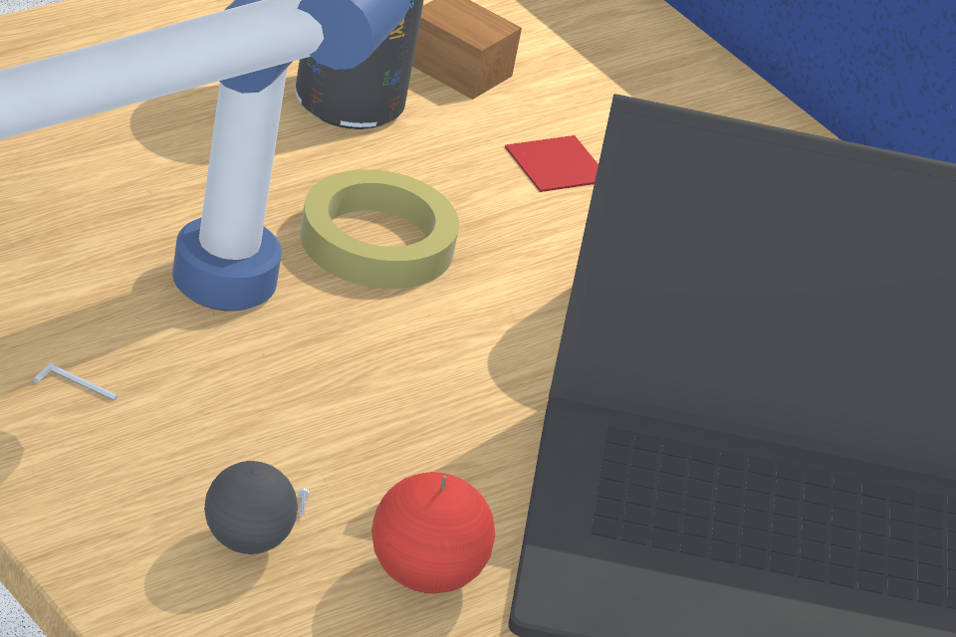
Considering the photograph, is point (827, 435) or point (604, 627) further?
point (827, 435)

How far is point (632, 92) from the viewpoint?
2443 mm

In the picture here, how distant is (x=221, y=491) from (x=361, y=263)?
305 millimetres

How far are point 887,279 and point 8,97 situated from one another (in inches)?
22.59

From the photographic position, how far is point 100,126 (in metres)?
2.29

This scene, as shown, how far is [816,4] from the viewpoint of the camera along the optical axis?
2419 mm

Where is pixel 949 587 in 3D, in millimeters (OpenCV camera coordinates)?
(298, 170, 2008)

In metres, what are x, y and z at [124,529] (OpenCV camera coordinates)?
(-0.216, 0.129, 1.945)

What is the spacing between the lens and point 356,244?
2182 mm

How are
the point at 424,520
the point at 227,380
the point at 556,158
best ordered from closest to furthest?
the point at 424,520, the point at 227,380, the point at 556,158

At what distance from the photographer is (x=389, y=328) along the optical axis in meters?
2.15

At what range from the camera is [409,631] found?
191.2 cm

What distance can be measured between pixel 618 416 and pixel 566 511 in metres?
0.11

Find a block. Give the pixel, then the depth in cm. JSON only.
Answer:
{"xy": [465, 46], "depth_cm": 238.0}

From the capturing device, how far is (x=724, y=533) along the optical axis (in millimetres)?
2014

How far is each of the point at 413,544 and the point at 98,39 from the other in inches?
25.23

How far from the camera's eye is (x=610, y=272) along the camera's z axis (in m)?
2.07

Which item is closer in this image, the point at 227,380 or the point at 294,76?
the point at 227,380
